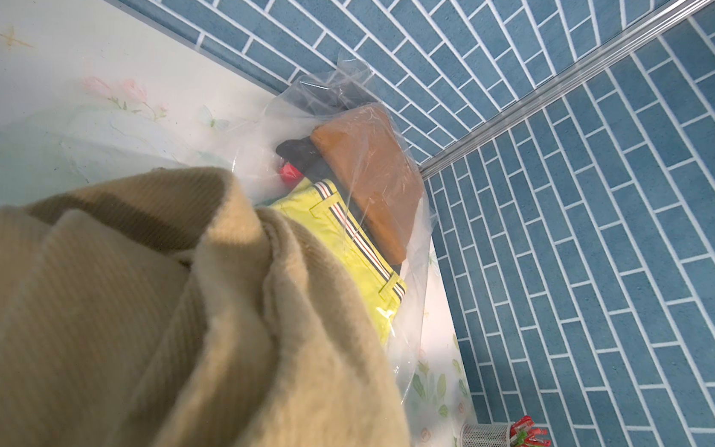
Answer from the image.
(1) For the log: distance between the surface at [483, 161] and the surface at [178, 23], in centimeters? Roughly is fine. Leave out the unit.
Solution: 73
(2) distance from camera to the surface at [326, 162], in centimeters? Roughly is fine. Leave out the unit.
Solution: 43
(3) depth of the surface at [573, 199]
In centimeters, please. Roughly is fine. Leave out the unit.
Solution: 64
